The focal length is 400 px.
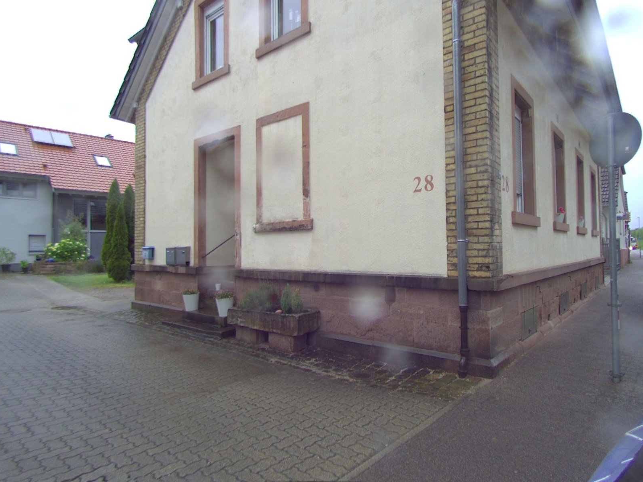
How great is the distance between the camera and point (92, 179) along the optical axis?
86.0 feet

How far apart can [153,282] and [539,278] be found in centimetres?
849

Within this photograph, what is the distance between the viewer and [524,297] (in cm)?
577

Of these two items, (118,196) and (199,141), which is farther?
(118,196)

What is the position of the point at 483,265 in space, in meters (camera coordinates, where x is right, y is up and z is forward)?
(1.92, -0.28, 4.74)

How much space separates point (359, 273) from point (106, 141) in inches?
1276

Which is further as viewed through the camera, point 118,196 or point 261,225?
point 118,196

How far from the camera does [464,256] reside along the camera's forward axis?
4.78 m

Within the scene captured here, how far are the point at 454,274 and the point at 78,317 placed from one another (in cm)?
886

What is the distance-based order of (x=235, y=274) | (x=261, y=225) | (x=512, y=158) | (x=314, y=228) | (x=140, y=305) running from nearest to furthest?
(x=512, y=158) → (x=314, y=228) → (x=261, y=225) → (x=235, y=274) → (x=140, y=305)

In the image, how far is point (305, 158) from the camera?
21.7ft

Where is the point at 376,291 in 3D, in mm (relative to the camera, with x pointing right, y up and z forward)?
(781, -696, 5696)

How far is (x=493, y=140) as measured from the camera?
4807 mm

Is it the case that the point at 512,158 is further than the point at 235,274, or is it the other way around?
the point at 235,274

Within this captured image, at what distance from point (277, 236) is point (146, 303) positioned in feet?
16.4

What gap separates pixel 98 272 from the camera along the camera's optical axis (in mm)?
20923

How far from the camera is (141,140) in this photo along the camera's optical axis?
1047cm

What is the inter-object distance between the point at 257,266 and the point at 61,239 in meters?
19.3

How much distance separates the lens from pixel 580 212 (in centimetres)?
1078

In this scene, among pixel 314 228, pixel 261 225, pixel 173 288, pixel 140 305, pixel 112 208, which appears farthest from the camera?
pixel 112 208

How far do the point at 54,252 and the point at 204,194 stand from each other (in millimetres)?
17156

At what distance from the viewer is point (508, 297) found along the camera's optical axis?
5.18 metres

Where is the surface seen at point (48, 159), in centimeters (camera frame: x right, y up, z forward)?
(-1791, 515, 2590)
